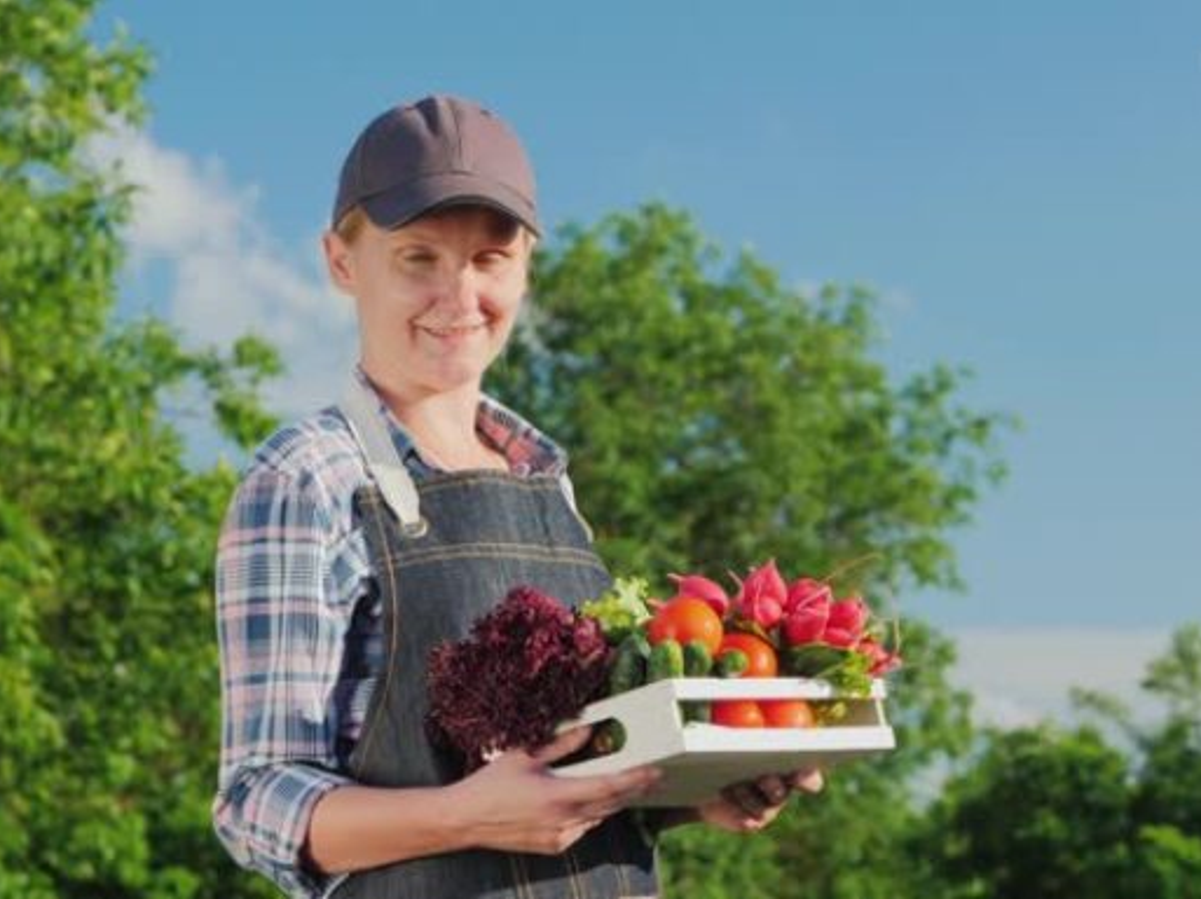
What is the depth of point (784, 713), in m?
3.037
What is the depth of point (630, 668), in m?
2.955
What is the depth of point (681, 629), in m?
3.023
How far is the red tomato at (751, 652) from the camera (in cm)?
309.2
